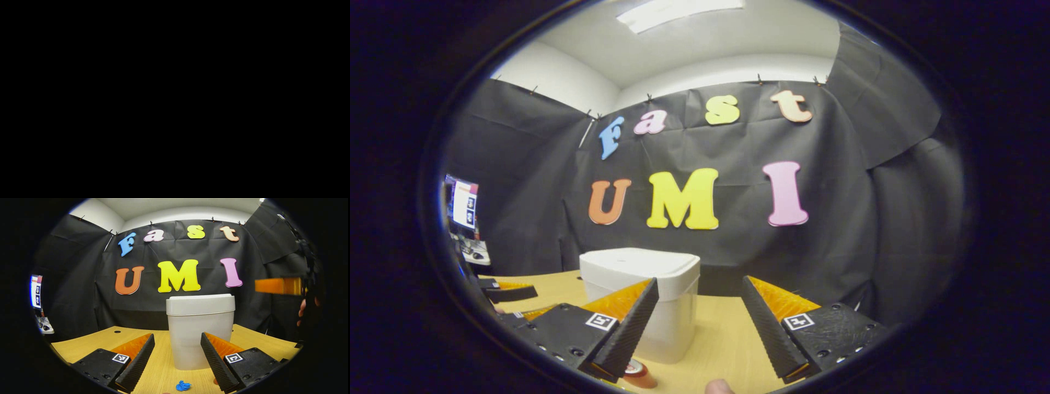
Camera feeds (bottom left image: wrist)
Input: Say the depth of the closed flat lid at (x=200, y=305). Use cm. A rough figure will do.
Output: The closed flat lid at (x=200, y=305) has a depth from the camera of 22 centimetres.
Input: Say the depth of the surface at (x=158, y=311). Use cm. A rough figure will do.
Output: The surface at (x=158, y=311) has a depth from the camera of 79 centimetres.
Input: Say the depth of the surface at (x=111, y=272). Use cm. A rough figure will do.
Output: The surface at (x=111, y=272) has a depth from the camera of 86 centimetres.
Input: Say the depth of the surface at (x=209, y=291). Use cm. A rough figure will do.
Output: The surface at (x=209, y=291) has a depth from the camera of 78 centimetres.
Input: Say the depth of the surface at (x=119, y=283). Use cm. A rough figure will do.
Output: The surface at (x=119, y=283) has a depth from the camera of 85 centimetres.
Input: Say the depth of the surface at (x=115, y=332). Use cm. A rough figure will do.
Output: The surface at (x=115, y=332) has a depth from the camera of 61 centimetres.
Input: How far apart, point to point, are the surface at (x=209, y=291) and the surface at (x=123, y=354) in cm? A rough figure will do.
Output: The straight-line distance between the surface at (x=209, y=291) and the surface at (x=123, y=354) is 79 centimetres.
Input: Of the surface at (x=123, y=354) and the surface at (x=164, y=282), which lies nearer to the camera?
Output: The nearer to the camera, of the surface at (x=123, y=354) and the surface at (x=164, y=282), is the surface at (x=123, y=354).
